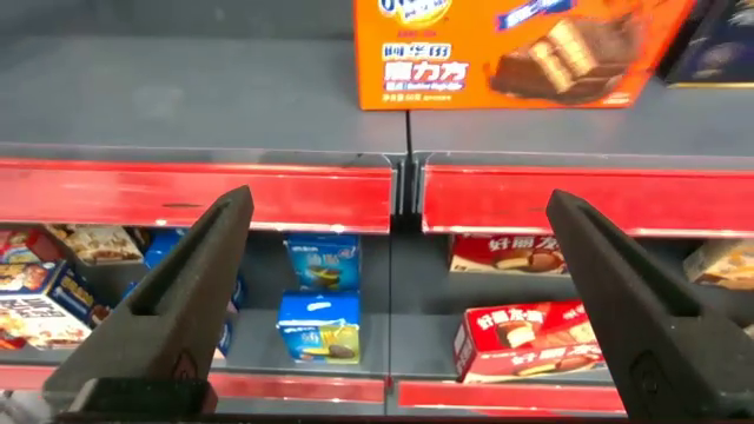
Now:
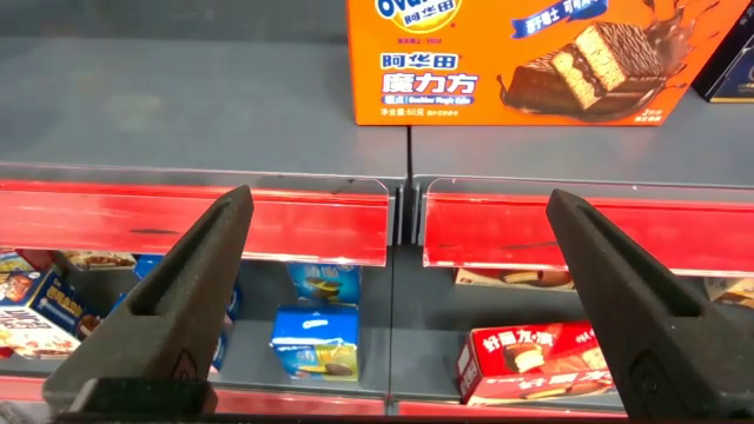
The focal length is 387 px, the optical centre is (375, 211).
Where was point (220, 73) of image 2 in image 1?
[235, 66]
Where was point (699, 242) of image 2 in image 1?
[660, 205]
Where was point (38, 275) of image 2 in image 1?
[52, 265]
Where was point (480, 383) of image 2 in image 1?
[475, 359]
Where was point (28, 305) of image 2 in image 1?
[45, 293]
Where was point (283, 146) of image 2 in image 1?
[296, 128]
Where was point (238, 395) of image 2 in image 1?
[242, 379]
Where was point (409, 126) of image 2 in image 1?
[408, 110]
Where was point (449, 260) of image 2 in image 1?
[446, 225]
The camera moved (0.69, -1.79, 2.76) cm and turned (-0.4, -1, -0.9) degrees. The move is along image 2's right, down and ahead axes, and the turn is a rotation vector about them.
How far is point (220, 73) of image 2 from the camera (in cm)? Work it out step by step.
In image 1: (235, 66)
Lens distortion: small
Corrected for the turn = (235, 66) rotated by (0.4, 1, 0.9) degrees = (245, 62)
Parallax in x = 245 - 220 = 25 px
Pixels from centre = 245 - 375 = -130 px
Depth = (focal length * move right - pixels from centre * move ahead) / parallax = (387 * 0.69 - (-130) * 2.76) / 25 = (267.03 - (-358.8)) / 25 = 625.83 / 25 = 25.0 cm
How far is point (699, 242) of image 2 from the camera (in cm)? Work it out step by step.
In image 1: (660, 205)
Lens distortion: small
Corrected for the turn = (660, 205) rotated by (0.4, 1, 0.9) degrees = (671, 207)
Parallax in y = 207 - 242 = -35 px
Pixels from centre = 207 - 211 = -4 px
Depth = (focal length * move down - pixels from centre * move ahead) / parallax = (387 * (-1.79) - (-4) * 2.76) / (-35) = (-692.73 - (-11.04)) / (-35) = -681.69 / (-35) = 19.5 cm
